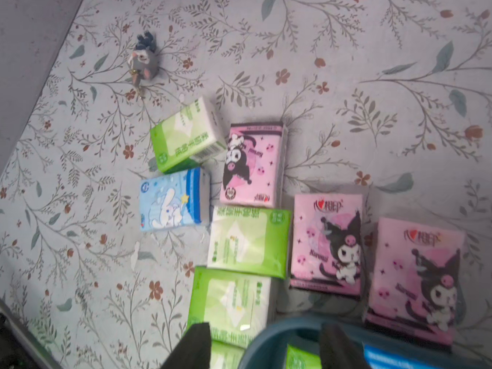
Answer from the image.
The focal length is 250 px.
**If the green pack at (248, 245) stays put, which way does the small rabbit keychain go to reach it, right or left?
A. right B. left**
A

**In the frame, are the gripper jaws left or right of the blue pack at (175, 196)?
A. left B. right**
B

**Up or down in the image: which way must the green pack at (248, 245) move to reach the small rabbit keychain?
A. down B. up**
B

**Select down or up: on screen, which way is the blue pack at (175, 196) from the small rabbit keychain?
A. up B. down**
B

